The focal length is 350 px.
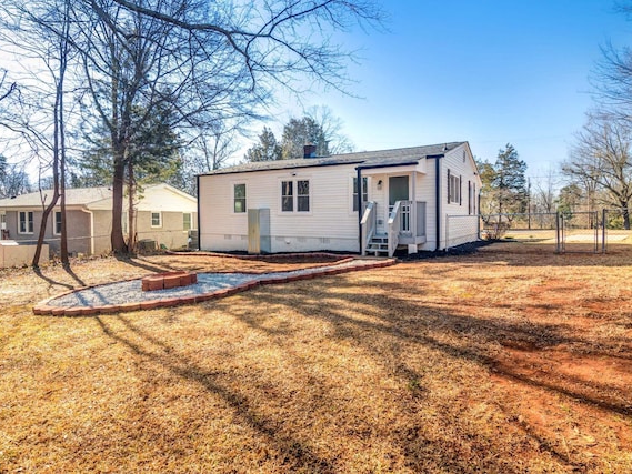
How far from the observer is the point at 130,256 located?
12.1m

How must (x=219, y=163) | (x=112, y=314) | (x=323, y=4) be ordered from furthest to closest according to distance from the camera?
1. (x=219, y=163)
2. (x=323, y=4)
3. (x=112, y=314)

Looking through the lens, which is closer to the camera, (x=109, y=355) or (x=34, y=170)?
(x=109, y=355)

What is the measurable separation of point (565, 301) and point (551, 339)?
173 cm

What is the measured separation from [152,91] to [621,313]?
7857 mm

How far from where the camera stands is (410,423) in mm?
2125

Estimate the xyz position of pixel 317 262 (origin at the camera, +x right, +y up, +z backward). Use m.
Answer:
(0.04, -0.74, -10.31)

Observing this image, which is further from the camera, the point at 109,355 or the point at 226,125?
the point at 226,125

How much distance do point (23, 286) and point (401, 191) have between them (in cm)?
1012

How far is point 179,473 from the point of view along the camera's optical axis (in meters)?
1.79

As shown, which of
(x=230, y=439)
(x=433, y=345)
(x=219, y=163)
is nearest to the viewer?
(x=230, y=439)

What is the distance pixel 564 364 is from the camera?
9.47 ft

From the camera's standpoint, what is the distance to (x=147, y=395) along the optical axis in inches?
102

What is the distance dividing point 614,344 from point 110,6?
8101 millimetres

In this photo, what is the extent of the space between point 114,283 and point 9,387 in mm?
4553

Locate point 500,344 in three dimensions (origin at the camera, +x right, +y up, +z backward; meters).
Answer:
(1.77, -1.03, -3.36)

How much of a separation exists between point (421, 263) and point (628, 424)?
7.28 metres

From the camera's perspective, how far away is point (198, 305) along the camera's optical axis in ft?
17.0

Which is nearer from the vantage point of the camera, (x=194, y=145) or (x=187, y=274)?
(x=187, y=274)

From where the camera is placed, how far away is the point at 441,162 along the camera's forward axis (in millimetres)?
11335

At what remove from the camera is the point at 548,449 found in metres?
1.86

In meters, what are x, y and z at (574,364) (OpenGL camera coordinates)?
(2.14, -1.05, -2.88)

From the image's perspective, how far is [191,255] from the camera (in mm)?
12675
